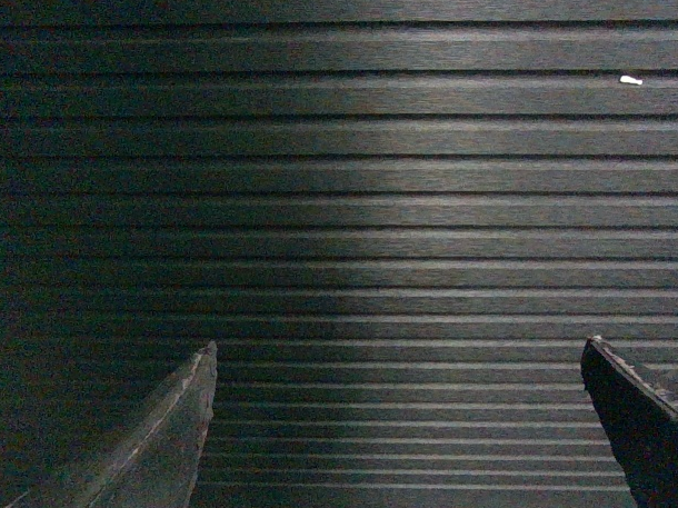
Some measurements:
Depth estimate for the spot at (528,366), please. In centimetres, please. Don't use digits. Thirty-four centimetres
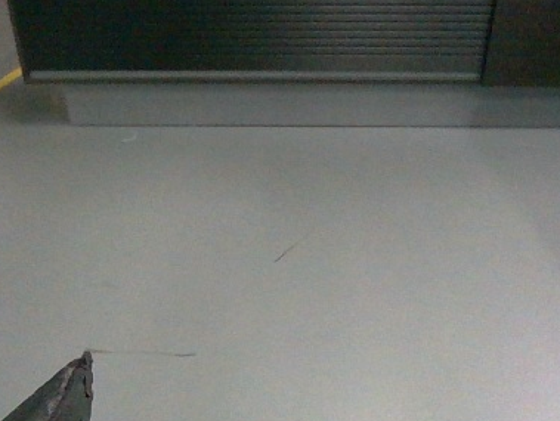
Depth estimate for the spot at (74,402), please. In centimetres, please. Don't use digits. Nine centimetres
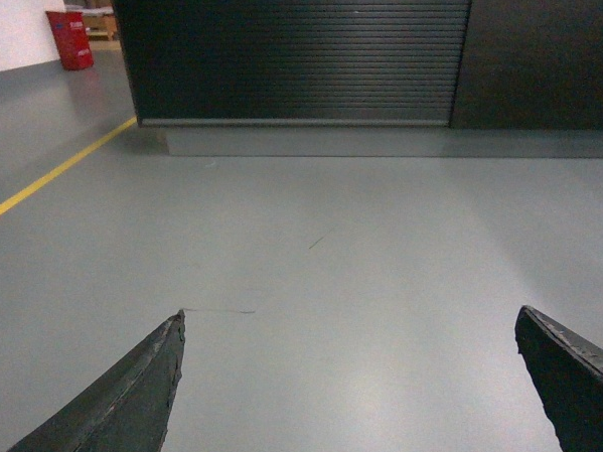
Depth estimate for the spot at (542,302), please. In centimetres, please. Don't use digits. Ninety-five centimetres
